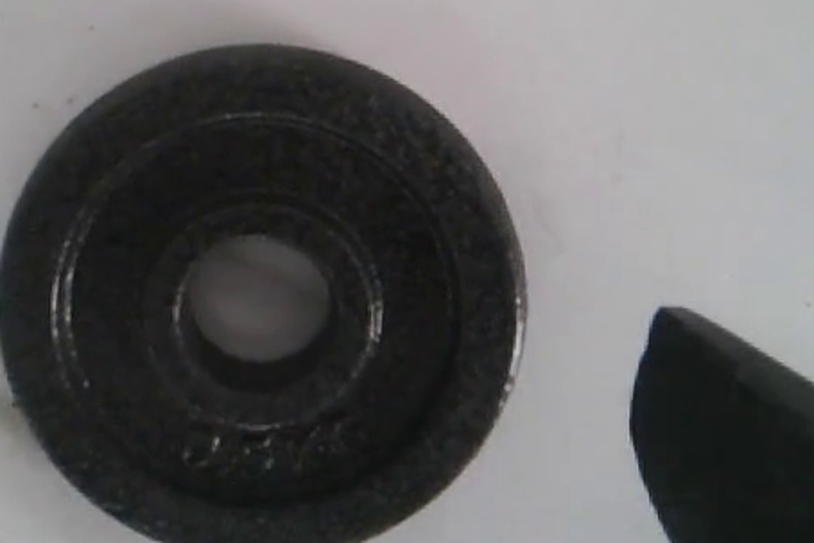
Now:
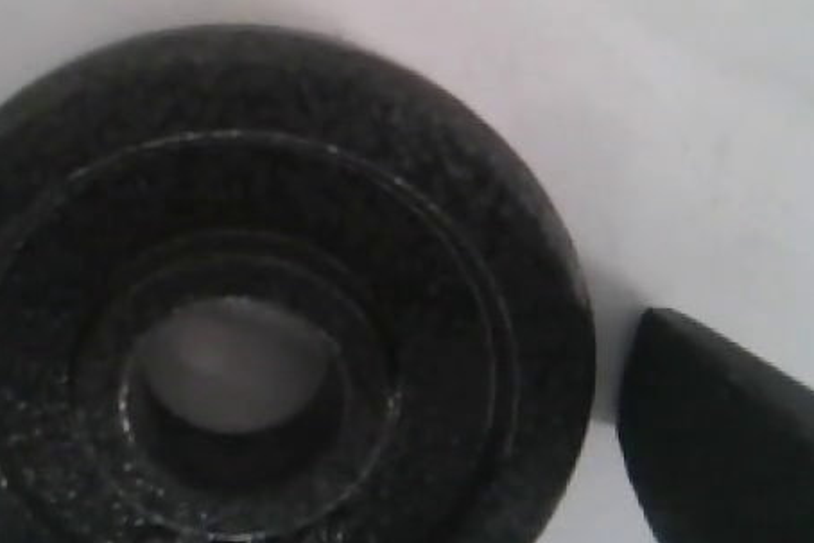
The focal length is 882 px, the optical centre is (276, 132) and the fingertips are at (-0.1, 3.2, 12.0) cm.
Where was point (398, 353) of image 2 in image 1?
[378, 283]
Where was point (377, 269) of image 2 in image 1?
[362, 219]
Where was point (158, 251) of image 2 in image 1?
[204, 202]
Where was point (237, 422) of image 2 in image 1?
[260, 352]
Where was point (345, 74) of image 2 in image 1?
[336, 73]
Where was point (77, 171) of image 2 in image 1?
[150, 141]
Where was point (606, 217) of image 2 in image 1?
[534, 189]
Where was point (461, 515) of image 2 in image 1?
[427, 413]
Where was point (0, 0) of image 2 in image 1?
[96, 31]
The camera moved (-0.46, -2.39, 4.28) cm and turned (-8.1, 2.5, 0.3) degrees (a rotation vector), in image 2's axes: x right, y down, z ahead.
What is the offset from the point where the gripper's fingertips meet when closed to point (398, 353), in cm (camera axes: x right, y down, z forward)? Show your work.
Match in image 1: (378, 283)
Lens distortion: small
With the camera's turn undone = (378, 283) rotated by (8.1, -2.5, -0.3) degrees = (338, 156)
Disparity in y = 156 - 353 = -197 px
Pixels from centre = 156 - 132 = 24 px
Depth = (focal length × move down - pixels from centre × move ahead) / disparity = (882 × (-2.39) - 24 × 4.28) / (-197) = (-2107.98 - 102.72) / (-197) = -2210.7 / (-197) = 11.2 cm
Right of the camera = (x - centre x) × depth / focal length = (398 - 276) × 11.2 / 882 = 1.5 cm
Down from the camera = (y - centre y) × depth / focal length = (353 - 132) × 11.2 / 882 = 2.8 cm
Offset = (right, down, depth) - fingertips = (1.5, 2.8, 11.2) - (-0.1, 3.2, 12.0) = (1.6, -0.4, -0.8) cm
Would the fingertips close on that exact spot? yes
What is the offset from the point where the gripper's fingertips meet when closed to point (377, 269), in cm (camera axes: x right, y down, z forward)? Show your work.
Match in image 1: (362, 219)
Lens distortion: small
With the camera's turn undone = (362, 219) rotated by (8.1, -2.5, -0.3) degrees = (323, 94)
Disparity in y = 94 - 269 = -175 px
Pixels from centre = 94 - 132 = -38 px
Depth = (focal length × move down - pixels from centre × move ahead) / disparity = (882 × (-2.39) - (-38) × 4.28) / (-175) = (-2107.98 - (-162.64)) / (-175) = -1945.34 / (-175) = 11.1 cm
Right of the camera = (x - centre x) × depth / focal length = (377 - 276) × 11.1 / 882 = 1.3 cm
Down from the camera = (y - centre y) × depth / focal length = (269 - 132) × 11.1 / 882 = 1.7 cm
Offset = (right, down, depth) - fingertips = (1.3, 1.7, 11.1) - (-0.1, 3.2, 12.0) = (1.4, -1.5, -0.9) cm
Would the fingertips close on that exact spot? maybe
